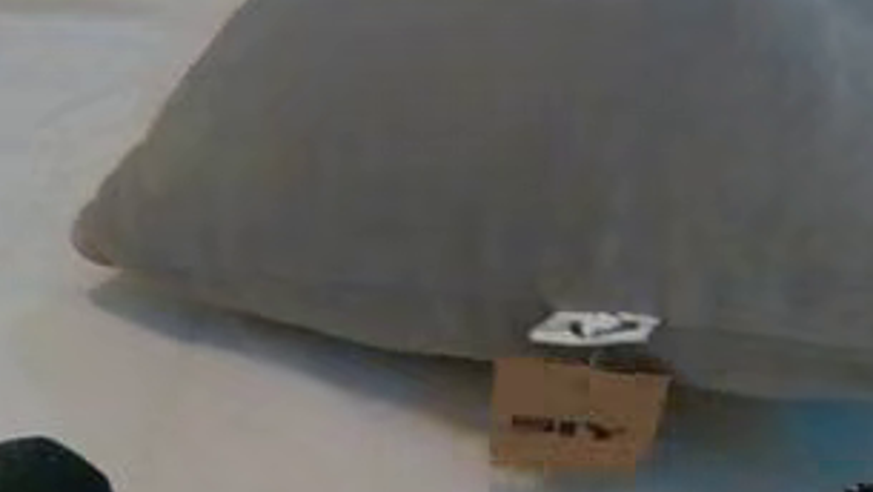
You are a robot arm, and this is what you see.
If a printed copy of the photo were rotated by 180 degrees twice, where would the brown tag seen at column 568, row 416 be, left or right?
right
Suppose a robot drags the pillow seen at column 611, row 44 a little to the left. Relative to the image, is that toward the centre or away from the centre?
toward the centre
